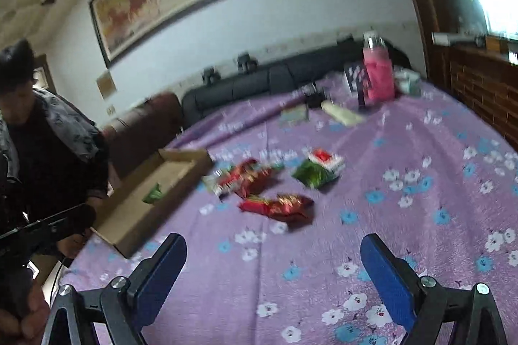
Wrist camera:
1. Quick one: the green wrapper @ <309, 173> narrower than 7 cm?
yep
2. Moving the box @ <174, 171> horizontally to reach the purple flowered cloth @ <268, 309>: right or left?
right
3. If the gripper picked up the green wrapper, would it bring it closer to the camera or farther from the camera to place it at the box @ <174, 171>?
farther
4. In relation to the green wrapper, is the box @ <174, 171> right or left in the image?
left
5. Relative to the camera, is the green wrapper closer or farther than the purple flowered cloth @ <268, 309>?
farther
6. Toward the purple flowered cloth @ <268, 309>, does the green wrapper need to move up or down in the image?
down
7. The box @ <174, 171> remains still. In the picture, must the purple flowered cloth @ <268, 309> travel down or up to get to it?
up
